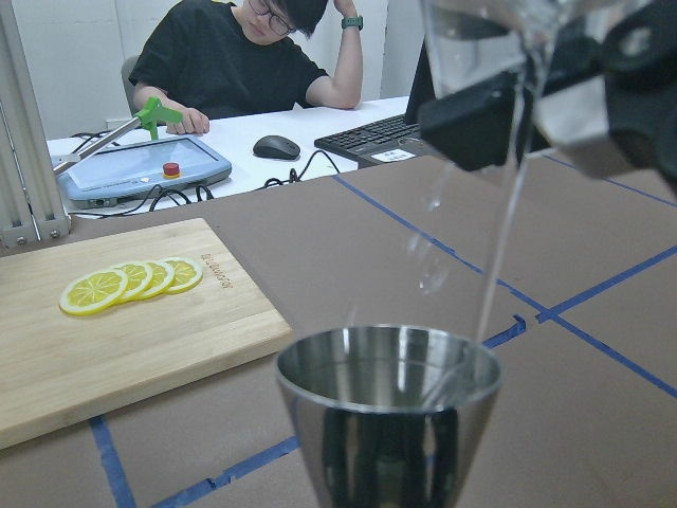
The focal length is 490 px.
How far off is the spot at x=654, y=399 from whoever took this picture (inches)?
15.4 inches
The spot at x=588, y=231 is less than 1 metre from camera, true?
Yes
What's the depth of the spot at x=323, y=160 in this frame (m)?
1.106 metres
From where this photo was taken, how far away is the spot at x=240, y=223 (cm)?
61.2 centimetres
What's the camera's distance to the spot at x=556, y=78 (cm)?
8.8 centimetres
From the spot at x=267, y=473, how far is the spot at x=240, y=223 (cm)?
35.3 centimetres
